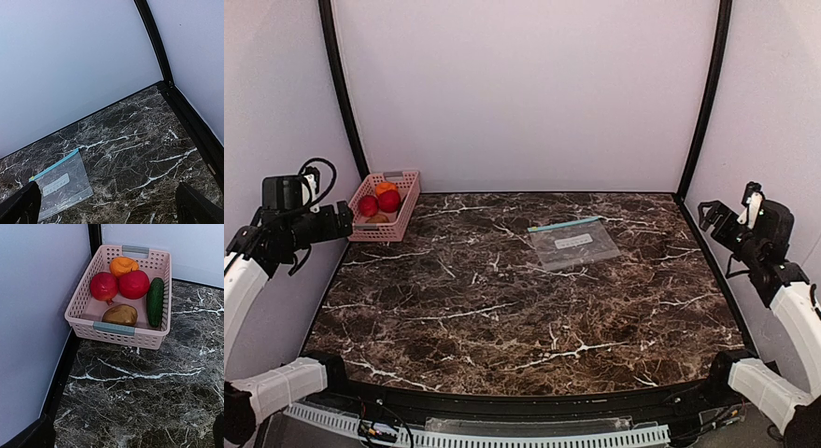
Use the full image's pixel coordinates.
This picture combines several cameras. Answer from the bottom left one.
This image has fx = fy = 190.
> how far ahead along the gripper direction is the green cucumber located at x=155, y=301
37.7 centimeters
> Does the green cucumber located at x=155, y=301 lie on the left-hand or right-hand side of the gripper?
right
